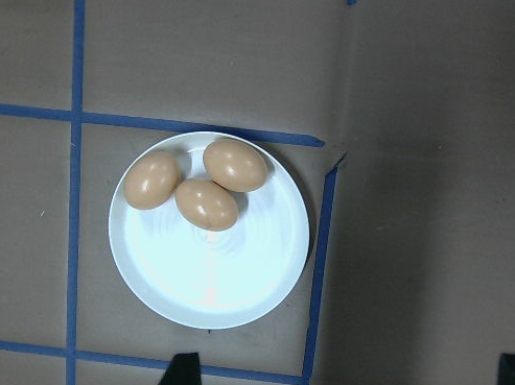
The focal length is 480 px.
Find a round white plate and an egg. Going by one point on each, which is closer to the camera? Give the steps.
Round white plate: at (204, 279), depth ≈ 45.8 cm
Egg: at (234, 164), depth ≈ 40.4 cm
Depths: 40.4 < 45.8
Closer to the camera: egg
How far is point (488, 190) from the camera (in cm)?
43.6
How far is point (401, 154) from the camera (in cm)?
43.4
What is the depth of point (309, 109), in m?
0.43
